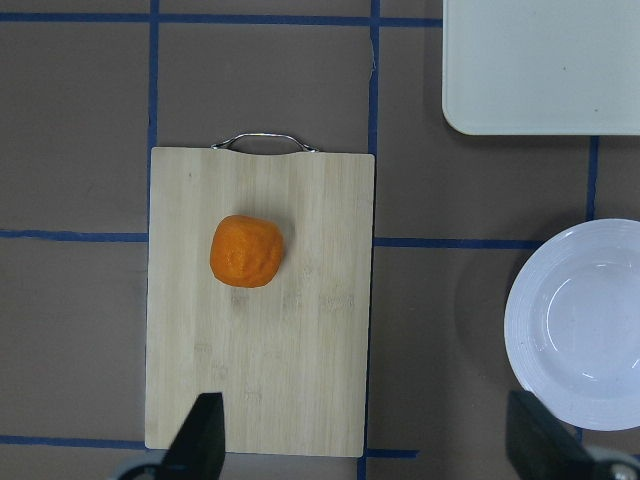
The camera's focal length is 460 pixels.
**Question:** As the image shows it, is the orange located at x=247, y=245 left or right of the white round plate located at x=572, y=317?
**Answer:** Left.

**Question:** Would the gripper fingertips undershoot the orange located at x=247, y=245 given a forward move of 10 centimeters? Return a boolean.
**Answer:** True

